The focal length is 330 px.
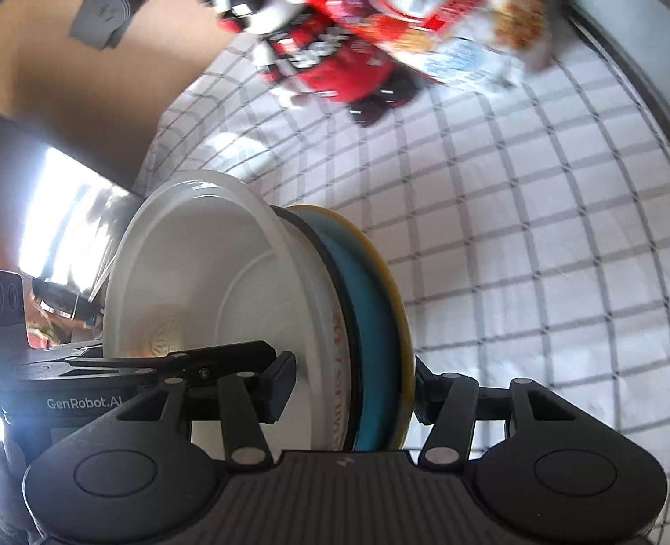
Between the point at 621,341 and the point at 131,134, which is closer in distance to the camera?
the point at 621,341

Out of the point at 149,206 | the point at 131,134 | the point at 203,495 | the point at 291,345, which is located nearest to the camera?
the point at 203,495

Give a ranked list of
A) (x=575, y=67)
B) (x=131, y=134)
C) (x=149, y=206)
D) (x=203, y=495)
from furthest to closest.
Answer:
(x=131, y=134) > (x=575, y=67) > (x=149, y=206) > (x=203, y=495)

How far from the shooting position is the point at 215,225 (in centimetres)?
13.6

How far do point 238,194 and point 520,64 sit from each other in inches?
10.83

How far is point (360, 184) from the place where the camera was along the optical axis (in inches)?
13.11

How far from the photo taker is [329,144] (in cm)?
38.8

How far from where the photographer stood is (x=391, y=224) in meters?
0.293

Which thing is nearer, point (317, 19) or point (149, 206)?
point (149, 206)

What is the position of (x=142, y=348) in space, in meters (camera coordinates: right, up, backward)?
(-0.096, -0.037, -0.140)

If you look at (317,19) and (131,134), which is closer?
(317,19)

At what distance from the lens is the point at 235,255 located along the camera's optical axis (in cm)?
14.8

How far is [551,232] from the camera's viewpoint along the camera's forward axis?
0.198 metres

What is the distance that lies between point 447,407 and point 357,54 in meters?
0.295

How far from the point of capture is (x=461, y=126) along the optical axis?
27.1 centimetres

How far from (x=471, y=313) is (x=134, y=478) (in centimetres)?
22.7

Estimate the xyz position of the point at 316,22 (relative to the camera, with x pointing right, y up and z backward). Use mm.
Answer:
(-18, 216, -224)

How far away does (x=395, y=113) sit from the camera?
1.079 feet

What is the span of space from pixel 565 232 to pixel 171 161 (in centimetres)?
57.2

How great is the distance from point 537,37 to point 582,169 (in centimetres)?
12.9

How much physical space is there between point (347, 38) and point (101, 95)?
0.428 meters

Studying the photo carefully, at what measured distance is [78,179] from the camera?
40.8 cm

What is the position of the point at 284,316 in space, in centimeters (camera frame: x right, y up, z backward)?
(-2.3, -1.9, -14.3)
